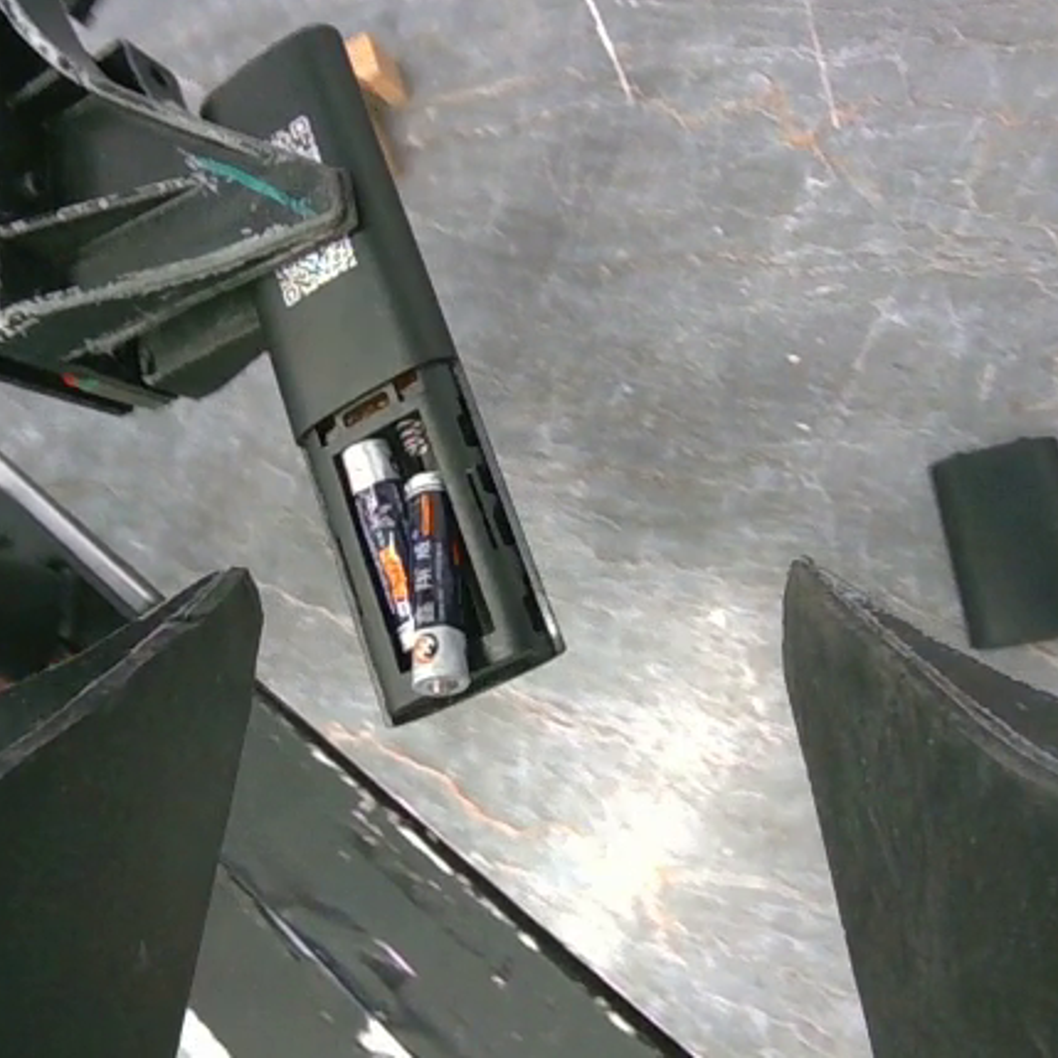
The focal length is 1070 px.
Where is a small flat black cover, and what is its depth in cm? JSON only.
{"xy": [1017, 543], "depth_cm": 32.9}
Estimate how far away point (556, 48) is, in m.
0.471
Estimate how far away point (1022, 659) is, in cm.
32.5
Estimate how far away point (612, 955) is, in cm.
35.8
